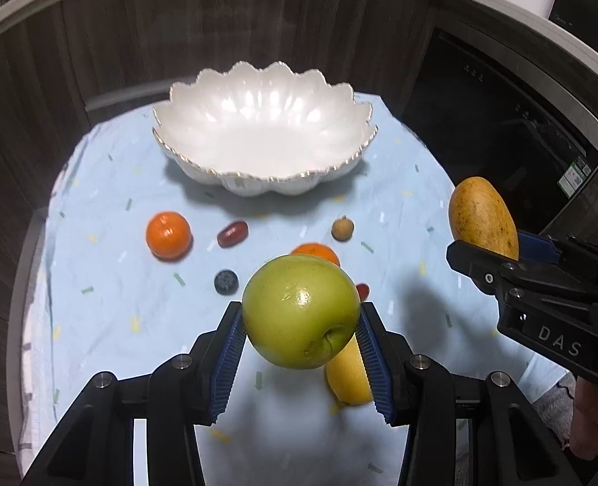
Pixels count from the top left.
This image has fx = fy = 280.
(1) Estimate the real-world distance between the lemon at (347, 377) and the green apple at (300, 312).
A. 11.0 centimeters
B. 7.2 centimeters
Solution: A
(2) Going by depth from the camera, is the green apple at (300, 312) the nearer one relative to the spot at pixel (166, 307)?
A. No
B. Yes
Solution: B
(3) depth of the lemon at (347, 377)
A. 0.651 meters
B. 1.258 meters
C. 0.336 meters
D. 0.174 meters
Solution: D
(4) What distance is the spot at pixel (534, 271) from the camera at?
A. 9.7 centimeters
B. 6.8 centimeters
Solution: A
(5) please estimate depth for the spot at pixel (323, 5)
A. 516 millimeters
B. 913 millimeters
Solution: A
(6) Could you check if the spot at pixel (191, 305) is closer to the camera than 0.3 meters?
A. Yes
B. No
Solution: A
